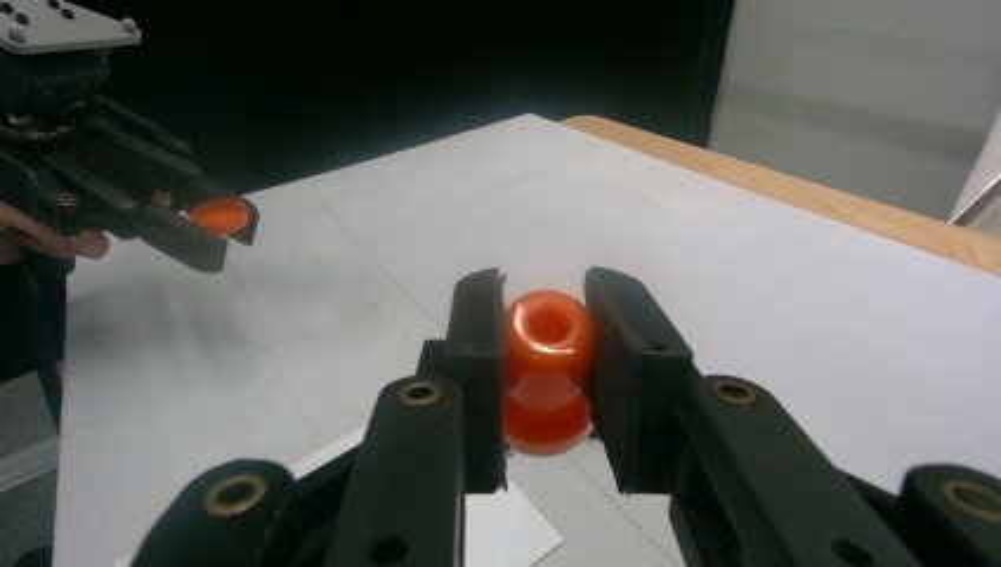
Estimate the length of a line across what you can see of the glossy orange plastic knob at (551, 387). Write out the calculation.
Real span ≈ 3.1 cm
Opposite edges: (551, 291), (551, 452)
Apparent span = 452 - 291 = 161 px
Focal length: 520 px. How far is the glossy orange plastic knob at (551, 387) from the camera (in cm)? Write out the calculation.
Distance from the camera = focal length * real span / apparent span = 520 * 3.1 / 161 = 10.0 cm
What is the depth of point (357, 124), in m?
0.71
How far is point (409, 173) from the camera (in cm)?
50.4
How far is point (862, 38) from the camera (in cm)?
133.4
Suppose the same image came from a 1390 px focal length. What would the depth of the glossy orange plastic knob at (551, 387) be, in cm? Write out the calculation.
Distance from the camera = focal length * real span / apparent span = 1390 * 3.1 / 161 = 26.8 cm
